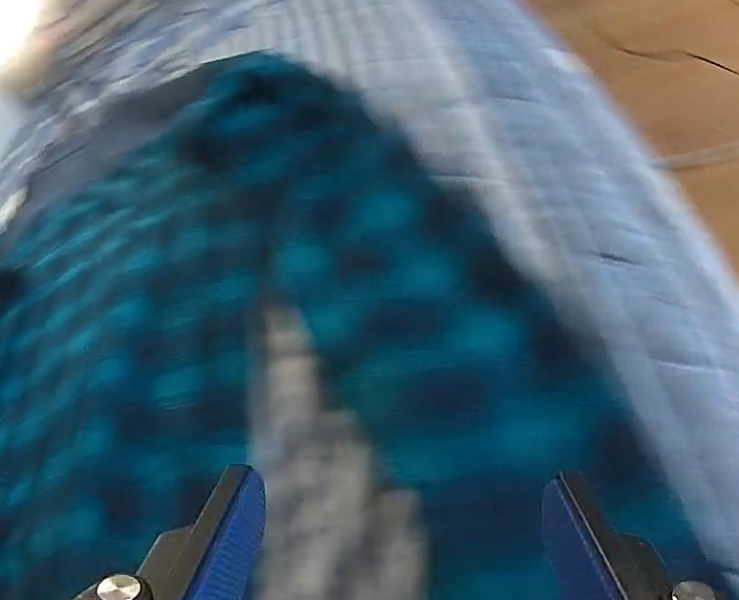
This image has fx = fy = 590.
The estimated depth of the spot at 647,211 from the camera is 26.4 centimetres.
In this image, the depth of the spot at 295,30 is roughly 62.1 centimetres.
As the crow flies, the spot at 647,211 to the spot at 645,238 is 1.8 centimetres.
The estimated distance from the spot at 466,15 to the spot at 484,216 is 25.5 centimetres.
